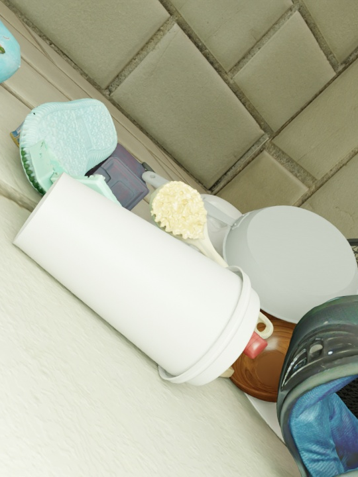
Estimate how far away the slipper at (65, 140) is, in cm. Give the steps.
Edge pixels: (20, 157), (114, 124)
Real span across the line of sight ≈ 13.4 cm
Apparent span = sqrt((114 - 20)^2 + (157 - 124)^2) = 100 px
Focal length ≈ 610 px
Distance from the camera = focal length * real span / apparent span = 610 * 13.4 / 100 = 81.7 cm
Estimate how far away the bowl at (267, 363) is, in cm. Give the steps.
Edge pixels: (271, 315), (252, 396)
Real span across the line of sight ≈ 11.2 cm
Apparent span = sqrt((271 - 252)^2 + (396 - 315)^2) = 83 px
Distance from the camera = focal length * real span / apparent span = 610 * 11.2 / 83 = 82.3 cm
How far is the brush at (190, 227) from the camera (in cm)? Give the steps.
Edge pixels: (173, 181), (264, 338)
Real span across the line of sight ≈ 21.7 cm
Apparent span = sqrt((264 - 173)^2 + (338 - 181)^2) = 181 px
Distance from the camera = focal length * real span / apparent span = 610 * 21.7 / 181 = 73.1 cm
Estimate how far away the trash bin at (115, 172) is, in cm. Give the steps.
Edge pixels: (103, 160), (145, 196)
Real span across the line of sight ≈ 9.0 cm
Apparent span = sqrt((145 - 103)^2 + (196 - 160)^2) = 55 px
Distance from the camera = focal length * real span / apparent span = 610 * 9.0 / 55 = 99.8 cm
